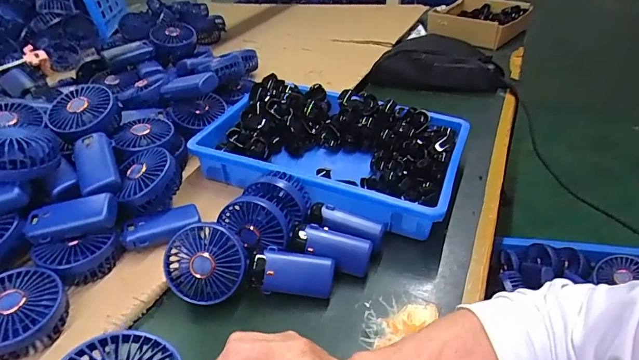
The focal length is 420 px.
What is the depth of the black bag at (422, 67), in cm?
93.3
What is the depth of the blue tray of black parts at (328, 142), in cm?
64.0
